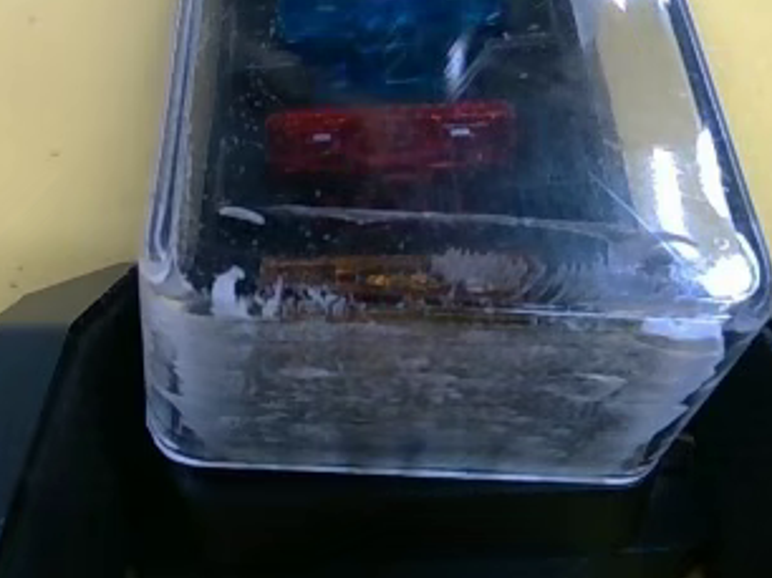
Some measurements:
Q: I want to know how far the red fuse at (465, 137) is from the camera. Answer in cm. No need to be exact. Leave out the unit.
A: 7
